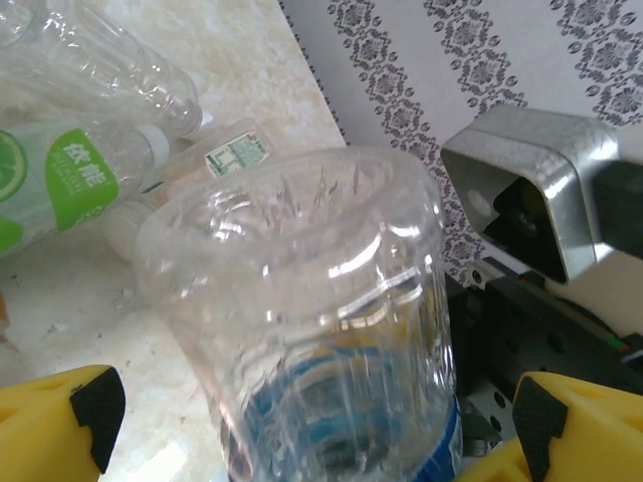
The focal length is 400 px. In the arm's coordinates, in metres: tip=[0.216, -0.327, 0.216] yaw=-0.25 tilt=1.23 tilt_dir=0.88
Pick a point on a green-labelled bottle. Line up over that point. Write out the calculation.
Green-labelled bottle: pixel (80, 176)
Where the gripper would land: (20, 441)
Offset right in the picture ≈ -0.034 m (measured parallel to the ground, though from here the point appears right of the landing spot)
Offset up in the picture ≈ 0.125 m
Picture right, in the arm's axes = (cos(yaw), sin(yaw)) = (cos(-0.25), sin(-0.25)) = (0.969, -0.247)
Picture up, in the arm's axes = (-sin(yaw), cos(yaw)) = (0.247, 0.969)
Move = offset right × picture right + offset up × picture up = -0.034 × (0.969, -0.247) + 0.125 × (0.247, 0.969) = (-0.002, 0.130) m
Goal = tip + move = (0.216, -0.327) + (-0.002, 0.130) = (0.214, -0.197) m
Distance to move = √((-0.002)² + 0.130²) = 0.130 m
Lined up already (within 0.02 m)? 0.130 ≥ 0.02, so no
